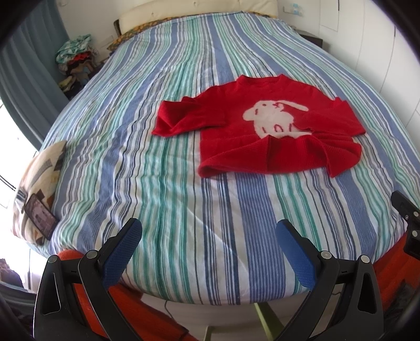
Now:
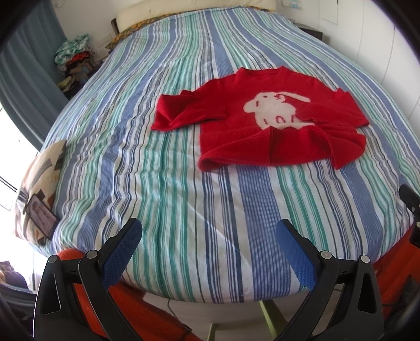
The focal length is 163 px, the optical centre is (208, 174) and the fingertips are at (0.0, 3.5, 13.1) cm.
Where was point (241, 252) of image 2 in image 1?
[238, 256]
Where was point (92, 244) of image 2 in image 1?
[92, 246]
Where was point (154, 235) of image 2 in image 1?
[154, 238]
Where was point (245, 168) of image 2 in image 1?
[243, 175]
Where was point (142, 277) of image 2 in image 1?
[142, 278]
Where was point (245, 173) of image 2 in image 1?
[243, 180]
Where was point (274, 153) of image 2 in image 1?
[271, 161]
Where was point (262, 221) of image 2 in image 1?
[259, 226]
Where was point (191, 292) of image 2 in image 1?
[189, 294]
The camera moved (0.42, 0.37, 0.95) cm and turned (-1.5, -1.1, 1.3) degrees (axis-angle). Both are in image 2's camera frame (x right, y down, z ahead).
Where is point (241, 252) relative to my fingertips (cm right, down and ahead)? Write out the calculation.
In image 1: (238, 256)
Lens distortion: too large to triangulate
Depth ≈ 19.8 cm
Right of the camera ≈ 4.4 cm
Down from the camera ≈ 10.5 cm
Offset = (right, down, depth) − fingertips = (4.4, 10.5, 19.8) − (0.0, 3.5, 13.1) = (4.4, 7.0, 6.7) cm
Is that point where the fingertips would close? no
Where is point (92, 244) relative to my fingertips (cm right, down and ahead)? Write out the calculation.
In image 1: (92, 246)
Lens distortion: too large to triangulate
Depth ≈ 22.2 cm
Right of the camera ≈ -21.3 cm
Down from the camera ≈ 13.0 cm
Offset = (right, down, depth) − fingertips = (-21.3, 13.0, 22.2) − (0.0, 3.5, 13.1) = (-21.3, 9.5, 9.1) cm
Is that point where the fingertips would close? no
